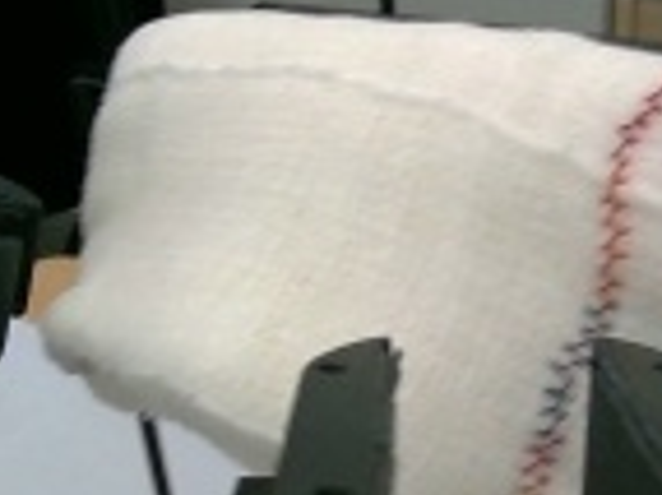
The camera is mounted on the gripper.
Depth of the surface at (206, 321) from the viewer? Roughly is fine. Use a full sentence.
The surface at (206, 321) lies at roughly 146 millimetres from the camera.
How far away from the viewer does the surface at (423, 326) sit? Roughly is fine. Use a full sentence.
Looking through the camera, the surface at (423, 326) is about 132 millimetres away.
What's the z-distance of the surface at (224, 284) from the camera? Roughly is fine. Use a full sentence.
The camera sees the surface at (224, 284) at a depth of 148 millimetres.
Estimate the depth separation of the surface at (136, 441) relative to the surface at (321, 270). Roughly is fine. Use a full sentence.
The distance from the camera to the surface at (136, 441) exceeds that to the surface at (321, 270) by 395 millimetres.
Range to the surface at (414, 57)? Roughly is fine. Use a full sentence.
From the viewpoint of this photo, the surface at (414, 57) is 148 millimetres away.
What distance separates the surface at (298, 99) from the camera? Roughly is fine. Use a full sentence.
In this image, the depth of the surface at (298, 99) is roughly 153 millimetres.
